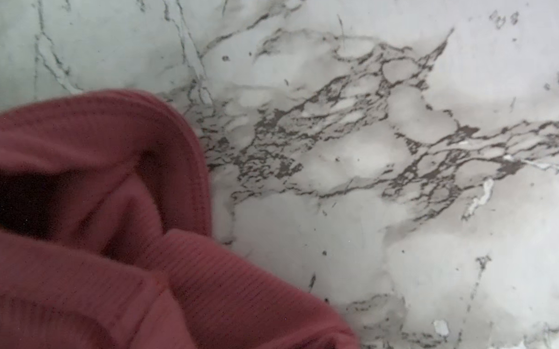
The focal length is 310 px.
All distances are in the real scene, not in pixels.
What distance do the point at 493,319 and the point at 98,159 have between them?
133 millimetres

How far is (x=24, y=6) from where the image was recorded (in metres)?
0.161

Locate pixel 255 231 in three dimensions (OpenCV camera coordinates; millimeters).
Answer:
(-8, 20, 118)

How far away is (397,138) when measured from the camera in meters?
0.105

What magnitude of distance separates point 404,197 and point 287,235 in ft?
0.146

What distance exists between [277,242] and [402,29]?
0.086 meters

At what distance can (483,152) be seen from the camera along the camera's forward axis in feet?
0.312

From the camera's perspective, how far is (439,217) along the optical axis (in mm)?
97

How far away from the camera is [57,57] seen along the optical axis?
0.503 ft

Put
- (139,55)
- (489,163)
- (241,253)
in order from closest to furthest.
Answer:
(489,163), (241,253), (139,55)

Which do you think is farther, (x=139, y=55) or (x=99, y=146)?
(x=139, y=55)

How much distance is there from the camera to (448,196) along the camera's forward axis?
97 mm

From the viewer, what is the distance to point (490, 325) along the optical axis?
0.290 feet

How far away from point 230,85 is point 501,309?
0.407ft

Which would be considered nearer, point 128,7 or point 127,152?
point 127,152

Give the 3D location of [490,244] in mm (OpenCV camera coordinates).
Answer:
(72, 22, 91)

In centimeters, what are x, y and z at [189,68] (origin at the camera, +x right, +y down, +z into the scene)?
(-3.3, -3.9, 13.4)

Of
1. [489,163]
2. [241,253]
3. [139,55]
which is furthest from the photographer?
[139,55]

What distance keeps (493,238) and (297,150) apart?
0.075 m

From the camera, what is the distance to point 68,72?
151 mm

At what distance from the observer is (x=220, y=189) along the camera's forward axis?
0.408 ft

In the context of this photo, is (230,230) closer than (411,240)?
No

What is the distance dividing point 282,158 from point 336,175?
0.021 metres
